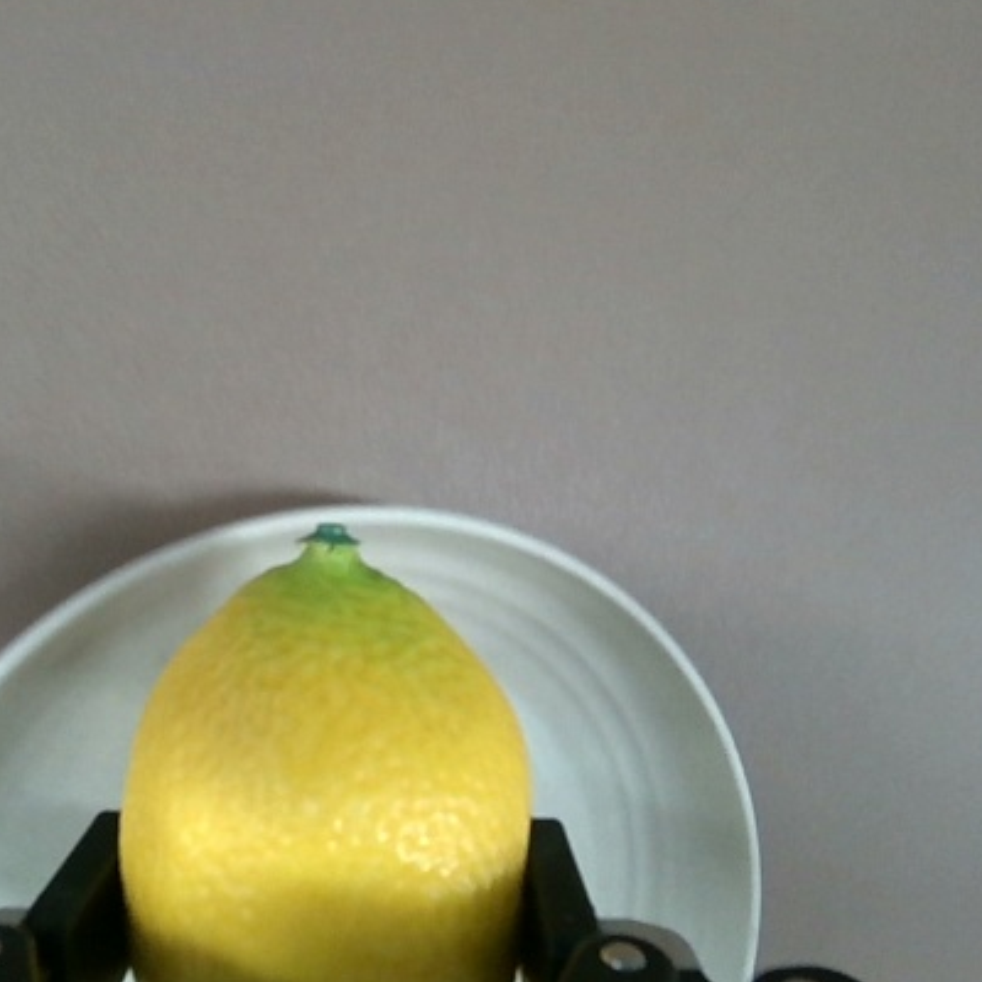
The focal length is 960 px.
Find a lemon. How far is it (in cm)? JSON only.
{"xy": [327, 789], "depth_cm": 11.5}
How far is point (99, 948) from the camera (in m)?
0.137
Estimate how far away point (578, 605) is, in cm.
20.0
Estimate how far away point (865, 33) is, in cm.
23.7
